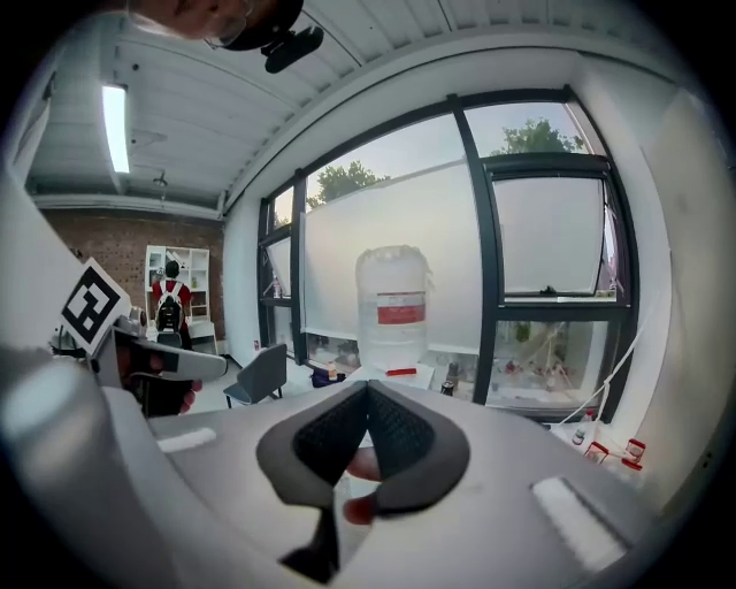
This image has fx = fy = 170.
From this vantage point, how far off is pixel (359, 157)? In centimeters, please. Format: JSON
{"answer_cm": 131.2}
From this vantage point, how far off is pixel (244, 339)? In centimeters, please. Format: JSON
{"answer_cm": 202.0}
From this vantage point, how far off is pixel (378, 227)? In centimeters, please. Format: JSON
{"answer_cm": 124.3}
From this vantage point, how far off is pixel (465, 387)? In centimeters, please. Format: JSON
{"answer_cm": 99.7}
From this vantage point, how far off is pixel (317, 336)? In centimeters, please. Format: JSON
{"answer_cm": 170.7}
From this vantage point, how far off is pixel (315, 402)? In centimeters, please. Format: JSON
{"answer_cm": 7.7}
